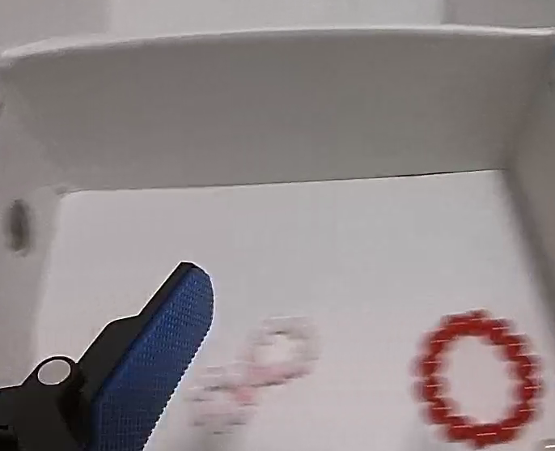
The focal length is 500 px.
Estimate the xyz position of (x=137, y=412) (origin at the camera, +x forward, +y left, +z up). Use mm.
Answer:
(87, 28, -35)

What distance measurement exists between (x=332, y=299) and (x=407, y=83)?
0.428 feet

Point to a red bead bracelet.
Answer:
[480, 380]

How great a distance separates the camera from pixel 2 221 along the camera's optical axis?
0.864 ft

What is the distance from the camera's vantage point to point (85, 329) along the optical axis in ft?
0.94

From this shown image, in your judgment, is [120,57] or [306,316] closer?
[120,57]

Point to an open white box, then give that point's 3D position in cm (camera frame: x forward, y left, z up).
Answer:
[285, 104], at (27.6, -0.4, 6.8)

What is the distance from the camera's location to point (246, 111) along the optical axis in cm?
28.0

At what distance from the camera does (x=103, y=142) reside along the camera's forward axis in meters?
0.30

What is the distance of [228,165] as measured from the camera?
31.9cm

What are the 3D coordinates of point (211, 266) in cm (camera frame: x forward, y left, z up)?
(30.5, 4.1, -2.6)

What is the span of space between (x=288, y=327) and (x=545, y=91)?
0.20 metres

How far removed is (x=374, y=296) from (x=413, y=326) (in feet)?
0.09

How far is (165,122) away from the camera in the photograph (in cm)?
28.7

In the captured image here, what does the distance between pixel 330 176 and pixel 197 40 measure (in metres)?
0.13

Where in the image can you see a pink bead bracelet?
(257, 363)

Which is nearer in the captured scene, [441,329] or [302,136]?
[441,329]

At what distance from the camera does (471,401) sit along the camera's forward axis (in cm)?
24.2

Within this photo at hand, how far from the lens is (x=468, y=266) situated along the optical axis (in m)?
0.29
